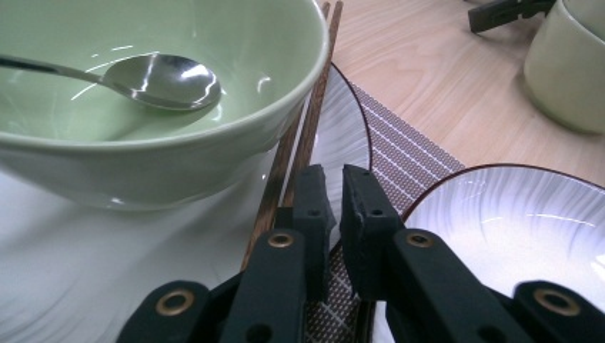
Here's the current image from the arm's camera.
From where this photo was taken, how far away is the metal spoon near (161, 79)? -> Around 14.2cm
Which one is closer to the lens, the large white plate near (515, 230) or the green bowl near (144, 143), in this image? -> The green bowl
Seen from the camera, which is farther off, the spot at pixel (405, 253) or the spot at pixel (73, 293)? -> The spot at pixel (73, 293)
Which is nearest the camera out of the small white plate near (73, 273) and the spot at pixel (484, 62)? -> The small white plate near (73, 273)
